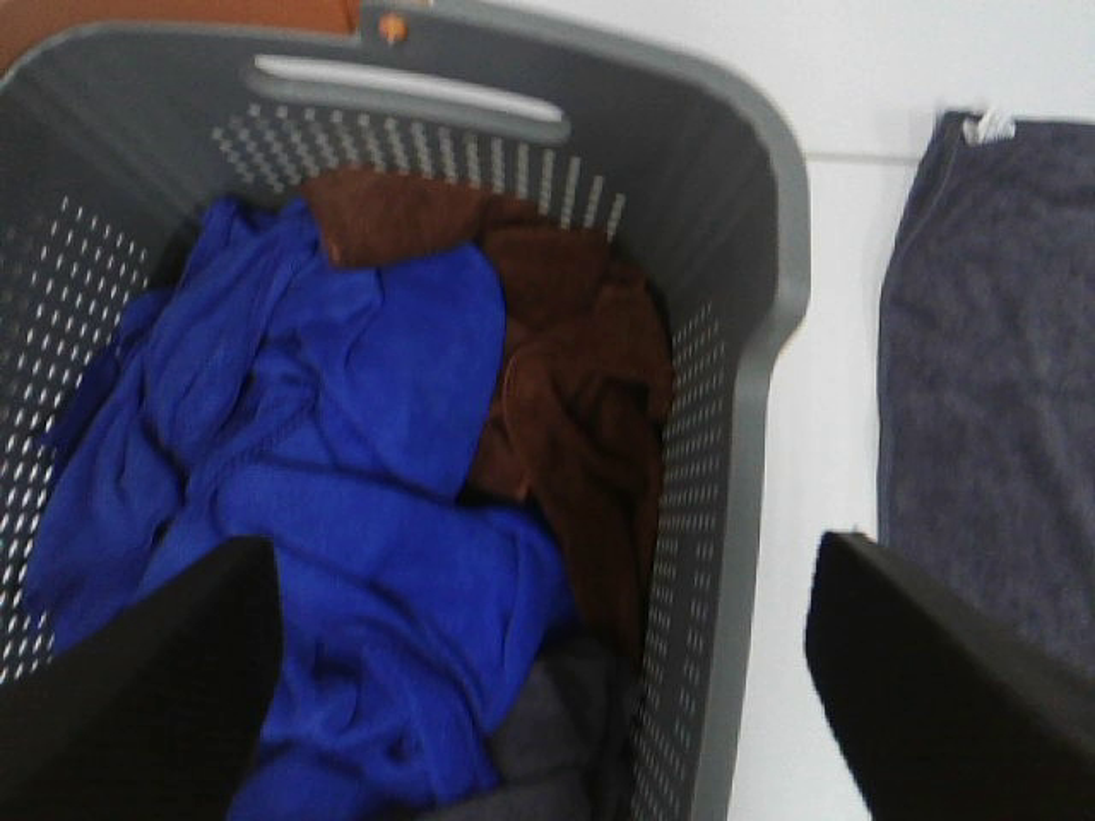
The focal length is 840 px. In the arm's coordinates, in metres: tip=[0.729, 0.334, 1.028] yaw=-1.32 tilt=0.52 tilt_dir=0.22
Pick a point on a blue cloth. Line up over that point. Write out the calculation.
Blue cloth: at (310, 481)
Where the gripper would land: (521, 536)
Error right in the image: about -0.083 m
Error up in the image: about 0.020 m
Image right, in the arm's axes = (cos(yaw), sin(yaw)) = (cos(-1.32), sin(-1.32)) = (0.248, -0.969)
Image up, in the arm's axes = (-sin(yaw), cos(yaw)) = (0.969, 0.248)
Move = error right * image right + error up * image up = -0.083 * (0.248, -0.969) + 0.020 * (0.969, 0.248) = (-0.001, 0.085) m
Target = tip + move = (0.729, 0.334) + (-0.001, 0.085) = (0.728, 0.419) m
Distance to move = sqrt((-0.001)^2 + 0.085^2) = 0.085 m
Lined up to begin with (within 0.02 m)? 0.085 >= 0.02, so no
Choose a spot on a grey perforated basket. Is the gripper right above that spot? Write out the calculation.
Grey perforated basket: at (770, 224)
Where the gripper would land: (521, 536)
Error right in the image: about 0.070 m
Error up in the image: about 0.095 m
Image right, in the arm's axes = (cos(yaw), sin(yaw)) = (cos(-1.32), sin(-1.32)) = (0.248, -0.969)
Image up, in the arm's axes = (-sin(yaw), cos(yaw)) = (0.969, 0.248)
Move = error right * image right + error up * image up = 0.070 * (0.248, -0.969) + 0.095 * (0.969, 0.248) = (0.109, -0.044) m
Target = tip + move = (0.729, 0.334) + (0.109, -0.044) = (0.838, 0.290) m
Distance to move = sqrt(0.109^2 + (-0.044)^2) = 0.118 m
Lined up (within 0.02 m)? 0.118 >= 0.02, so no
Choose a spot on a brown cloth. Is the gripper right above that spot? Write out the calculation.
Brown cloth: at (565, 378)
Where the gripper would land: (521, 536)
Error right in the image: about 0.018 m
Error up in the image: about 0.068 m
Image right, in the arm's axes = (cos(yaw), sin(yaw)) = (cos(-1.32), sin(-1.32)) = (0.248, -0.969)
Image up, in the arm's axes = (-sin(yaw), cos(yaw)) = (0.969, 0.248)
Move = error right * image right + error up * image up = 0.018 * (0.248, -0.969) + 0.068 * (0.969, 0.248) = (0.070, -0.001) m
Target = tip + move = (0.729, 0.334) + (0.070, -0.001) = (0.799, 0.333) m
Distance to move = sqrt(0.070^2 + (-0.001)^2) = 0.070 m
Lined up (within 0.02 m)? 0.070 >= 0.02, so no
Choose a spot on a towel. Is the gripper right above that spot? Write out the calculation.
Towel: at (993, 378)
Where the gripper would land: (521, 536)
Error right in the image: about 0.241 m
Error up in the image: about 0.081 m
Image right, in the arm's axes = (cos(yaw), sin(yaw)) = (cos(-1.32), sin(-1.32)) = (0.248, -0.969)
Image up, in the arm's axes = (-sin(yaw), cos(yaw)) = (0.969, 0.248)
Move = error right * image right + error up * image up = 0.241 * (0.248, -0.969) + 0.081 * (0.969, 0.248) = (0.138, -0.213) m
Target = tip + move = (0.729, 0.334) + (0.138, -0.213) = (0.867, 0.121) m
Distance to move = sqrt(0.138^2 + (-0.213)^2) = 0.254 m
Lined up (within 0.02 m)? 0.254 >= 0.02, so no
